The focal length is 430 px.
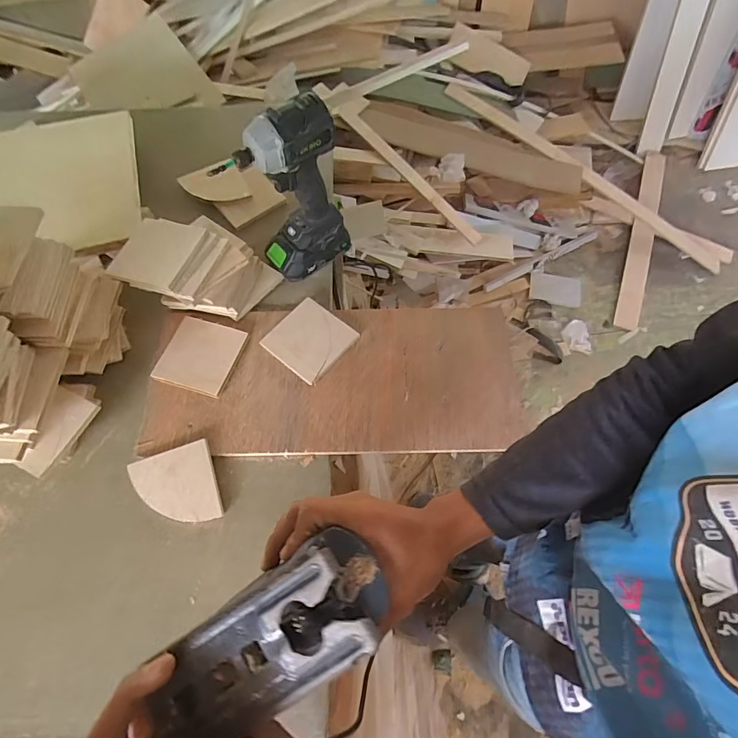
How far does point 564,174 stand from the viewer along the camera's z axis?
1.58m

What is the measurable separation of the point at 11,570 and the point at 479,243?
133.6 cm

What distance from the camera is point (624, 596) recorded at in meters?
0.28

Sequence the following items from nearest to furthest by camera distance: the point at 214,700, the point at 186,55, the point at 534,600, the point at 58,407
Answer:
the point at 214,700 → the point at 534,600 → the point at 58,407 → the point at 186,55

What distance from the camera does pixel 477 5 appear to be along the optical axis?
1.57 m

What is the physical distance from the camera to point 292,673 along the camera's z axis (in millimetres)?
246

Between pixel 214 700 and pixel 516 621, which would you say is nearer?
pixel 214 700

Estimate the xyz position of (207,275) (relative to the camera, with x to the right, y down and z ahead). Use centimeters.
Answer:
(-20.8, -12.0, 55.5)

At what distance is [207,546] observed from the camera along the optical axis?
0.51m

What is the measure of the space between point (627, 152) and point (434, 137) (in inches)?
35.96

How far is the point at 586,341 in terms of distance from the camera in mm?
1476

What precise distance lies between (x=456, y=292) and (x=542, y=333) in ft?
1.08

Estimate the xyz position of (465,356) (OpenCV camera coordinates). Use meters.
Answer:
(0.135, -0.018, 0.601)

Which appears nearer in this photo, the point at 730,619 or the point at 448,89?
the point at 730,619

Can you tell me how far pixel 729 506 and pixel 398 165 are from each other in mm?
1315

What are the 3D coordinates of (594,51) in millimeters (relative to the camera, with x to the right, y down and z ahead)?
(860, -1210, 1640)

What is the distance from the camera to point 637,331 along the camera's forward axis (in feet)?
4.87

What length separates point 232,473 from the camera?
1.787 feet

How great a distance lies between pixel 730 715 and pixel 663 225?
5.845ft

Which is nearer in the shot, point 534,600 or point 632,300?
point 534,600

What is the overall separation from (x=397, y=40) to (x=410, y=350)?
1.55 meters

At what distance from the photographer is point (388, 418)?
1.859 feet

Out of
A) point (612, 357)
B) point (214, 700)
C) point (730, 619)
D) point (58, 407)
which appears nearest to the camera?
point (730, 619)
